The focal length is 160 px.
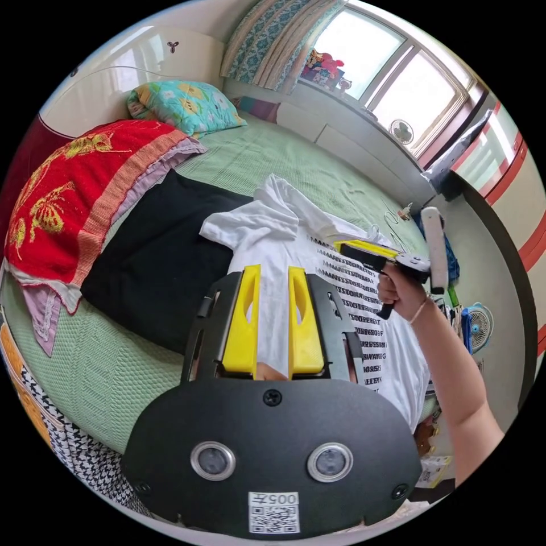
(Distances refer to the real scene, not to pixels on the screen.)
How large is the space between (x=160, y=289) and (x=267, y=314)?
0.482 ft

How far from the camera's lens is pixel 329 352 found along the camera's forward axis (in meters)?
0.067

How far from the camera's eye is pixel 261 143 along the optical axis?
1.780 ft

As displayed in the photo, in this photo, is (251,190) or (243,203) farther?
(251,190)

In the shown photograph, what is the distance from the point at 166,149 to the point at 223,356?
44.2cm

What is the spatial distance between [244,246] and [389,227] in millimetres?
758

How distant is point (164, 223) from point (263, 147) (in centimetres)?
55.7

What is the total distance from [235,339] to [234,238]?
207 mm

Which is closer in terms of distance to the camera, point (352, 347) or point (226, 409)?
point (226, 409)

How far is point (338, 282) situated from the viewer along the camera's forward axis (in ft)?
0.975

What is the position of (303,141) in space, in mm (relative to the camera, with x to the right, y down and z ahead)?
(184, -859, 803)

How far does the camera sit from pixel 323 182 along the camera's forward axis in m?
0.535

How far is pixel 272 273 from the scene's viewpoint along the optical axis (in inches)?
10.41

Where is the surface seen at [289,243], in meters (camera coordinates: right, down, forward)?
(0.029, -0.065, 0.310)

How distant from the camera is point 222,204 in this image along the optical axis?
0.921 ft

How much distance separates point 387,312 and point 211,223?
32.4 centimetres

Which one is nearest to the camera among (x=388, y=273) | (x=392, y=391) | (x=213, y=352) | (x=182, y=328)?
(x=213, y=352)

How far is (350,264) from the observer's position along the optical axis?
0.335 metres

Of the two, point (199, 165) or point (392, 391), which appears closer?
point (392, 391)

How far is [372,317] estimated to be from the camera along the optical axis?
0.299m

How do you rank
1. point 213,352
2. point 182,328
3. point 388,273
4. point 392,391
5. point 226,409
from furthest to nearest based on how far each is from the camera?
1. point 392,391
2. point 388,273
3. point 182,328
4. point 213,352
5. point 226,409

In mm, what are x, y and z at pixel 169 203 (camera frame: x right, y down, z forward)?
(-182, -124, 224)

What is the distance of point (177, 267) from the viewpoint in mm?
192
